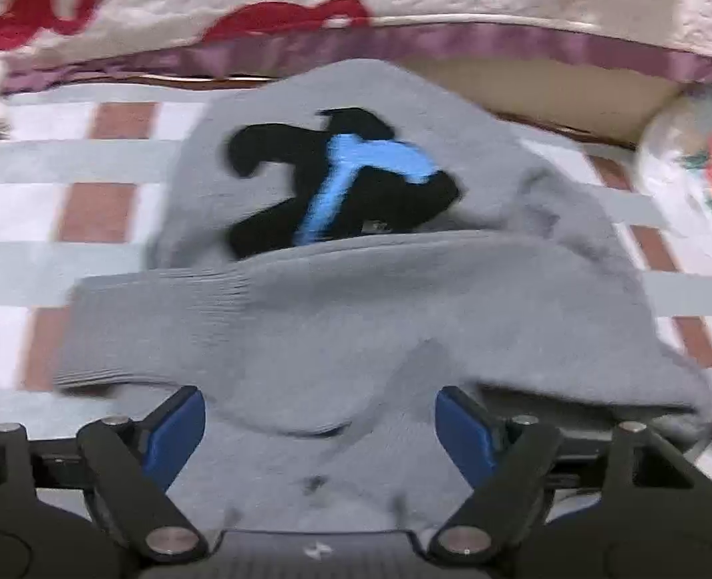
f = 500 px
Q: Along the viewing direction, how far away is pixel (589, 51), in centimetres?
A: I'd estimate 52.7 centimetres.
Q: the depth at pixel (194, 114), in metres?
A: Approximately 0.479 metres.
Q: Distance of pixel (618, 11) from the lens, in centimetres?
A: Somewhere near 48.3 centimetres.
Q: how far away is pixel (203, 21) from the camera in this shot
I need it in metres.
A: 0.464 metres from the camera.
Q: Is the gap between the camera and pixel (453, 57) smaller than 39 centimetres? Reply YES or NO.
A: NO
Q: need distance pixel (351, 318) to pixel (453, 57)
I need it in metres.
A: Somewhere around 0.370 metres.
